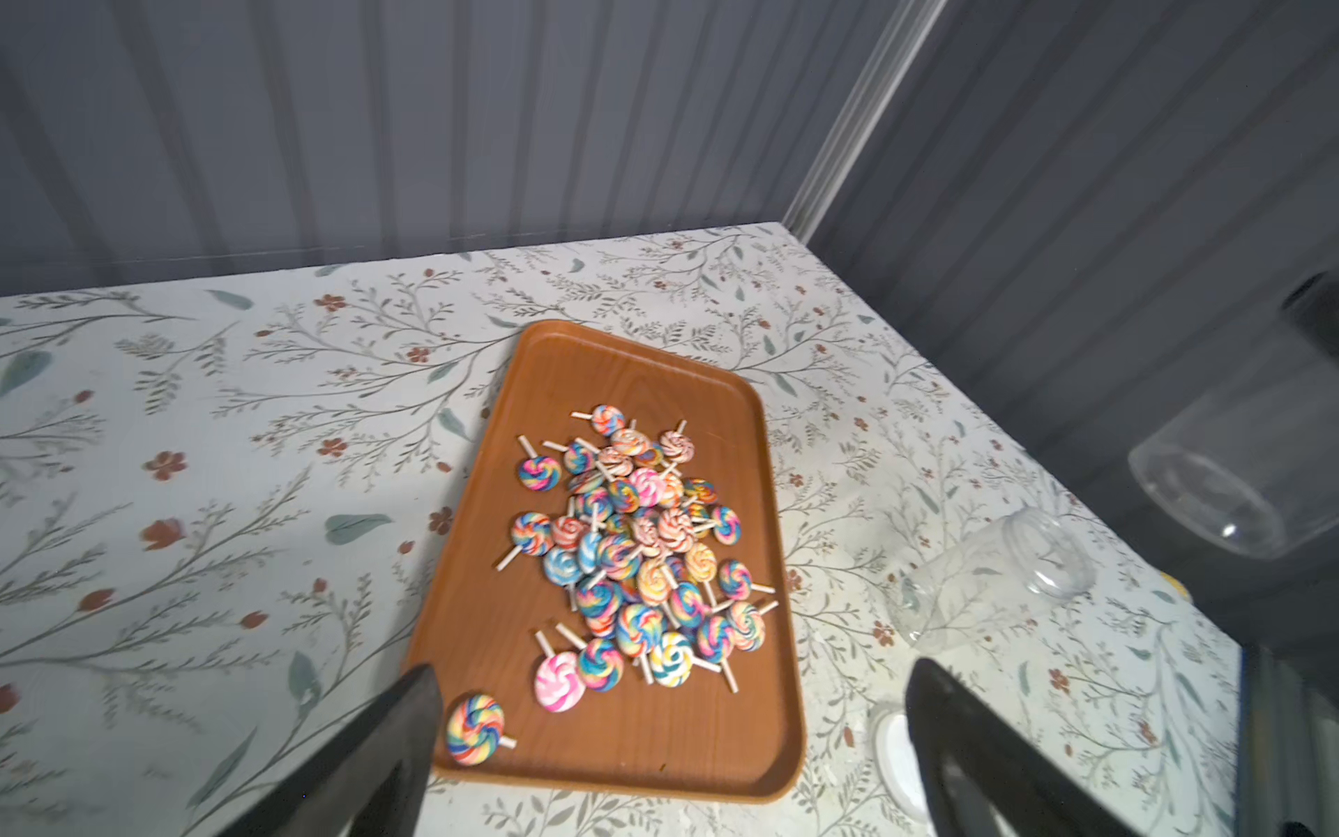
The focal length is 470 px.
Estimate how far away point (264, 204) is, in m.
0.328
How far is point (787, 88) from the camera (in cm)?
55.6
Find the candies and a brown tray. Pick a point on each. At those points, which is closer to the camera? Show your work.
Candies: at (636, 552), depth: about 29.1 cm
Brown tray: at (594, 364), depth: about 40.2 cm
Depths: 29.1 < 40.2
Closer: candies
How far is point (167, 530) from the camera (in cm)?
23.5
